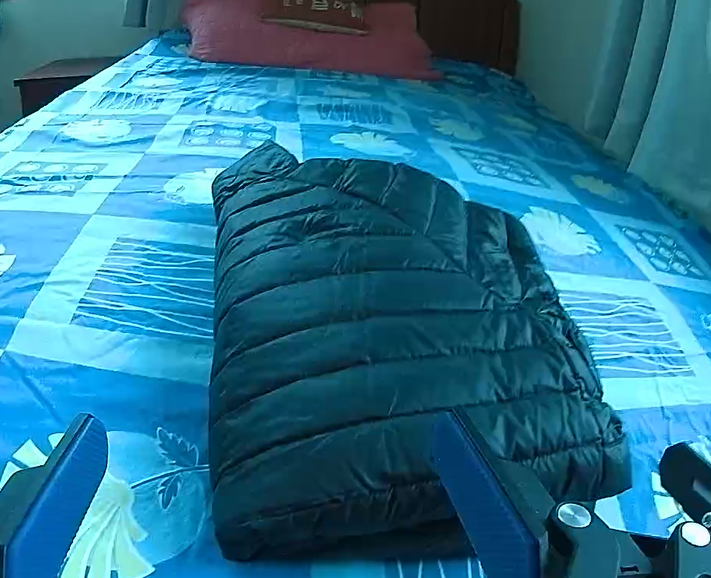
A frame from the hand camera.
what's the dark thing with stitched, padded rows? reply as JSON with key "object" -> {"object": "folded puffer jacket"}
Camera-to-surface at x=70, y=446 range? Reply in plain English. -> I'd estimate 3.3 in.
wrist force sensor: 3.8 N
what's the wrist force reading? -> 3.8 N
In this picture, how far from the camera is the black puffer jacket located at x=390, y=349? Reply in plain English. -> Depth: 10.3 in.
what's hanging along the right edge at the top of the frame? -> a light-colored curtain
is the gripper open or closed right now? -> The gripper is open.
Along the viewing direction, how far away is the surface at x=200, y=452? Reply in plain English. -> The camera is 11.0 in from the surface at x=200, y=452.
